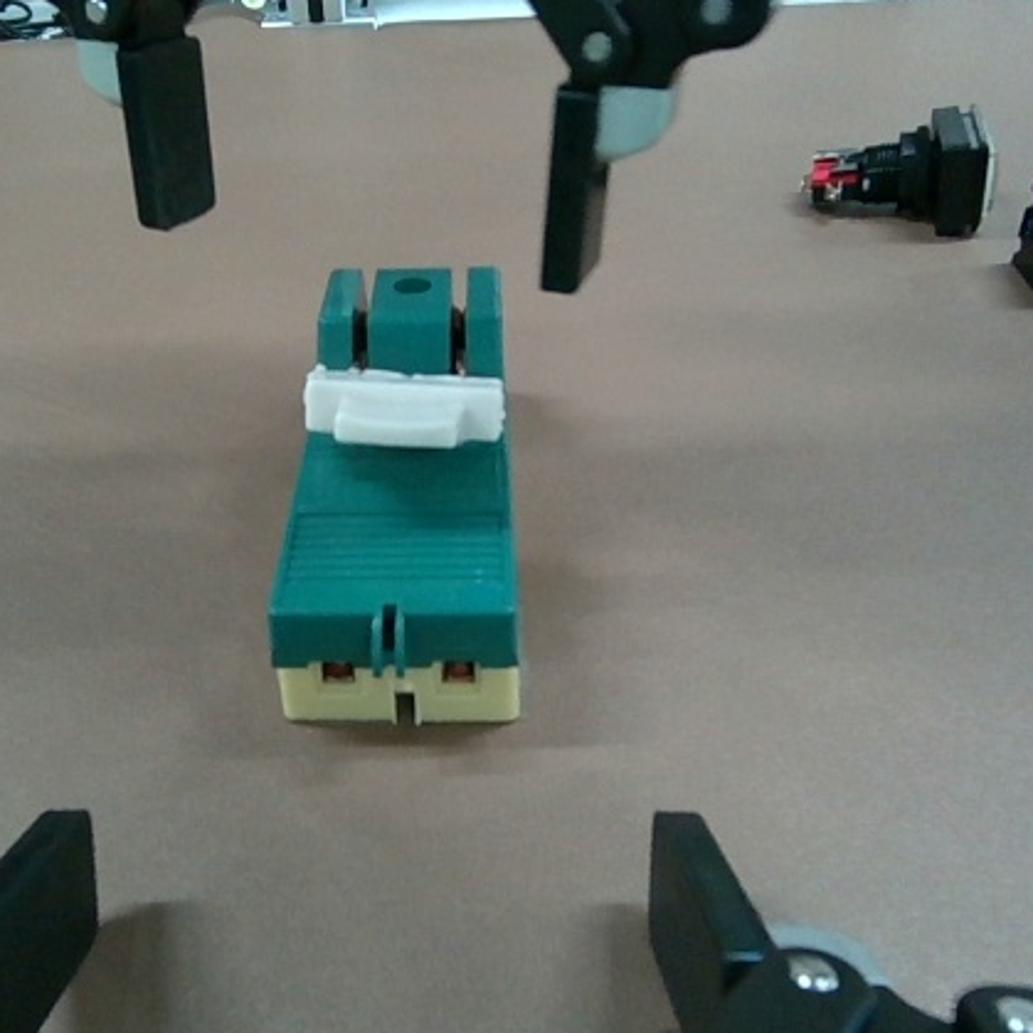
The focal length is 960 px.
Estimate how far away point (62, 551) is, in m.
0.22
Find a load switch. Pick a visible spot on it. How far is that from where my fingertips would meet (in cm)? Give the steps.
Where the fingertips would meet: at (371, 870), depth ≈ 16.4 cm
Load switch: at (398, 523), depth ≈ 17.8 cm
Ahead = object depth − fingertip depth = 17.8 − 16.4 = 1.4 cm
Right of the fingertips ≈ 0.4 cm
Down from the fingertips ≈ -5.9 cm
Straight-line distance = √(ahead² + right² + down²) = √(1.4² + 0.4² + (-5.9)²) = 6.1 cm
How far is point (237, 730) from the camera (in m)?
0.18
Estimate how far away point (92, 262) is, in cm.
35.8
